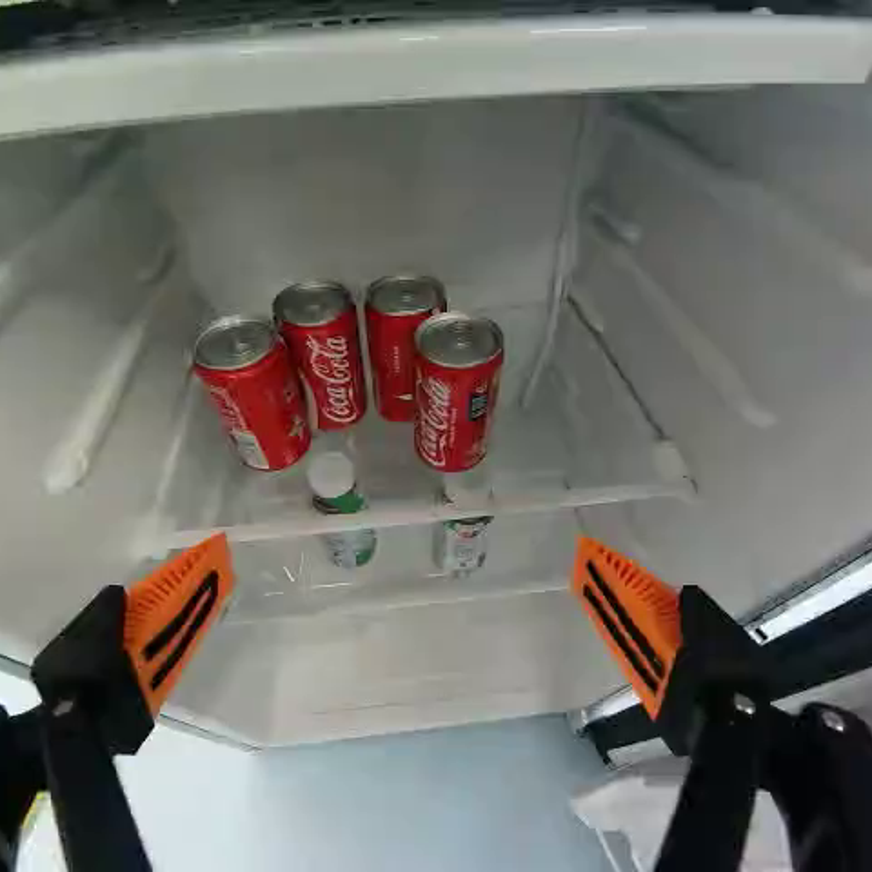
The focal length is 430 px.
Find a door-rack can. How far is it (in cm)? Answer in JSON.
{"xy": [398, 300], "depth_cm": 29.1}
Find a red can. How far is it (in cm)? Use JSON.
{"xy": [242, 358], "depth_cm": 26.0}
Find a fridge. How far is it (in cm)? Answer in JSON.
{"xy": [698, 204], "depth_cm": 27.5}
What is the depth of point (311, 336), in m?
0.28
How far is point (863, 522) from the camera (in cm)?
20.0
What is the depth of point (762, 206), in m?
0.23
